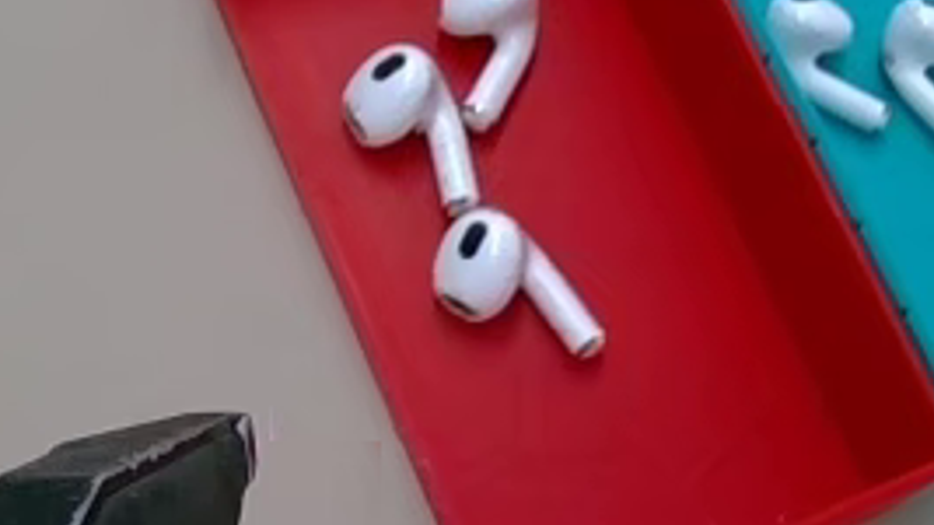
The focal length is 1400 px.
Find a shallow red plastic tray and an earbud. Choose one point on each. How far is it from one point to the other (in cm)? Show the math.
Shallow red plastic tray: at (757, 411), depth ~ 23.2 cm
Earbud: at (400, 96), depth ~ 22.7 cm
Difference across the image ~ 7.8 cm
Depth difference = 23.2 - 22.7 = 0.5 cm
Total distance = sqrt(difference across the image**2 + depth difference**2) = sqrt(7.8**2 + 0.5**2) = 7.8 cm
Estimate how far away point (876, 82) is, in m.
0.263
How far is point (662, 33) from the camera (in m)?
0.247
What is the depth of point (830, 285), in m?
0.226
